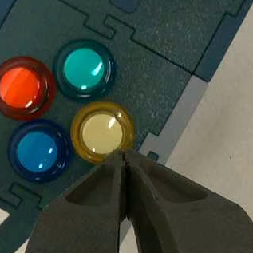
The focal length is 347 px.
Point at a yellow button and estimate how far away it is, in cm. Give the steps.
Position in the image: (101, 132)
Opposite edges: (73, 144), (129, 115)
Size in the image = √((129 − 73)² + (144 − 115)²) = 63 px
Real size ≈ 3.2 cm
Depth = focal length × real size / size in the image = 347 × 3.2 / 63 = 17.6 cm
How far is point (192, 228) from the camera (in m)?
0.076
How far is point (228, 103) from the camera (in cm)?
27.0
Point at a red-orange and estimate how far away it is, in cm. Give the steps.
Position in the image: (21, 87)
Opposite edges: (22, 56), (22, 120)
Size in the image = 120 − 56 = 64 px
Real size ≈ 3.3 cm
Depth = focal length × real size / size in the image = 347 × 3.3 / 64 = 17.9 cm
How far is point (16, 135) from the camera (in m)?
0.176
